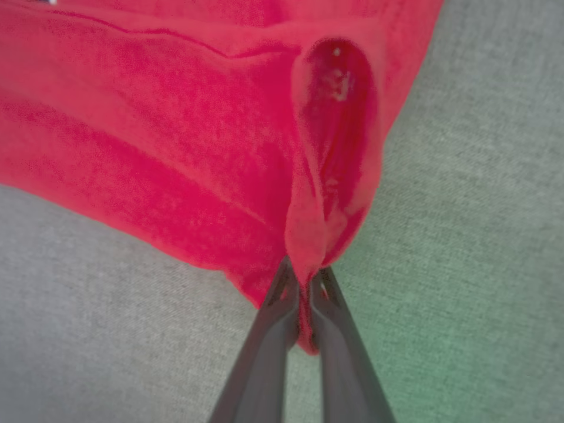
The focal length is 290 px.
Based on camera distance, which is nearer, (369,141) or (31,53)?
(369,141)

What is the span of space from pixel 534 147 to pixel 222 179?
105mm

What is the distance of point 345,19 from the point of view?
0.291ft

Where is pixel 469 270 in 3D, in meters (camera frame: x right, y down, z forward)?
(0.064, 0.020, 0.095)

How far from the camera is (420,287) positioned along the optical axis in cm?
9.8

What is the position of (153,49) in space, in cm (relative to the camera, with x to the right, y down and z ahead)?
(-4.4, -5.5, 10.0)

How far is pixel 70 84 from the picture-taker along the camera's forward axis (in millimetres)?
108

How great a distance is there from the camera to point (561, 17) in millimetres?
85

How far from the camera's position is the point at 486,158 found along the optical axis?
0.09m

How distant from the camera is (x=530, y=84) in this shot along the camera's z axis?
0.09 meters

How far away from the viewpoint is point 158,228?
0.353ft

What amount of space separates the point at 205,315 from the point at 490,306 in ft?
0.34

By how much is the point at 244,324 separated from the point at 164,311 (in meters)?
0.03

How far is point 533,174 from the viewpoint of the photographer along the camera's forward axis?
8.9cm

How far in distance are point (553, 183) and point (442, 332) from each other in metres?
0.06

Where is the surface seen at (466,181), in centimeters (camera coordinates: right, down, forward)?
(6.2, -1.0, 9.3)

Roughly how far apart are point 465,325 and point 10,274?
188 mm

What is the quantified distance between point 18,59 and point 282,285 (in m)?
0.13

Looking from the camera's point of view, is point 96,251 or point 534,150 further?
point 96,251

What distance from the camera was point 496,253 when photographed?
9.3 cm
